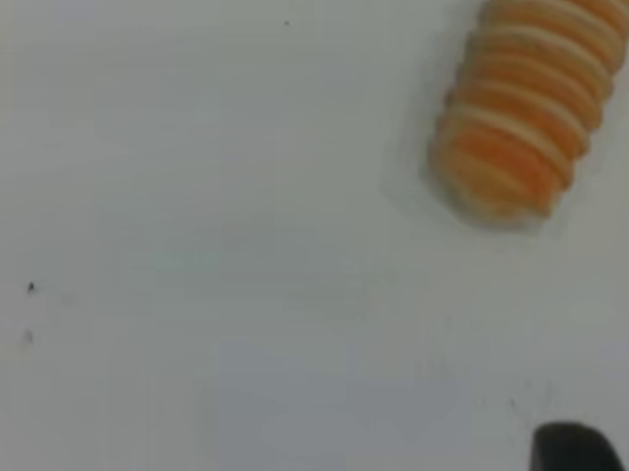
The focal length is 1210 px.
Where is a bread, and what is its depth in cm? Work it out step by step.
Location: (539, 68)
Endpoints: (465, 44), (607, 99)
Size in the image = √((607 − 465)² + (99 − 44)²) = 152 px
Real size ≈ 6.4 cm
Depth = focal length × real size ÷ size in the image = 1210 × 6.4 ÷ 152 = 50.9 cm
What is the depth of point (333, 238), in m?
0.493
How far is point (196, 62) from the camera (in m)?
0.522
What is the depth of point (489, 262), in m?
0.495
